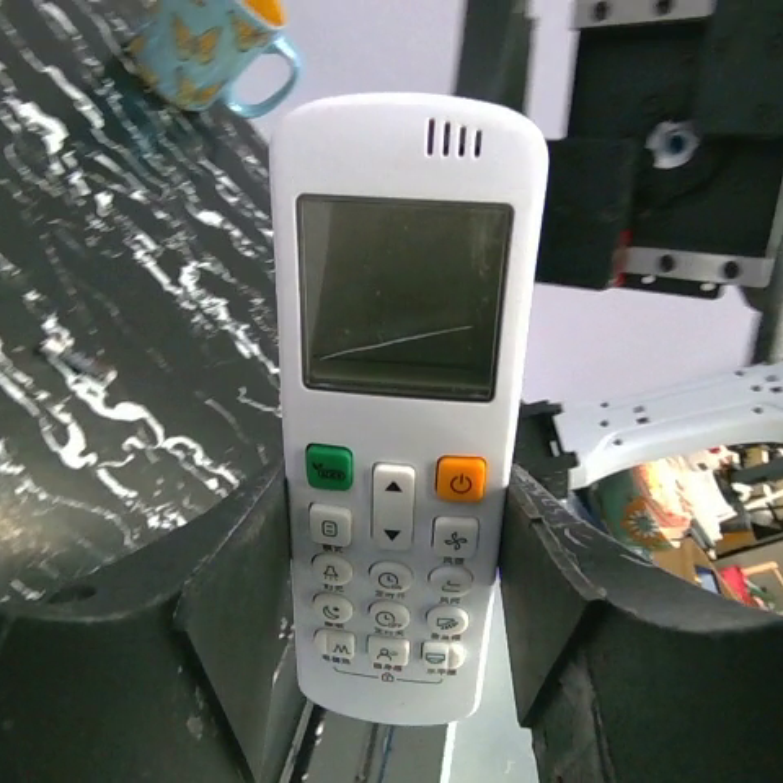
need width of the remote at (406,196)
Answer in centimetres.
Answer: Maybe 4.4 cm.
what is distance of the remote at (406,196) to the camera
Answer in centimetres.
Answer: It's 10.4 cm away.
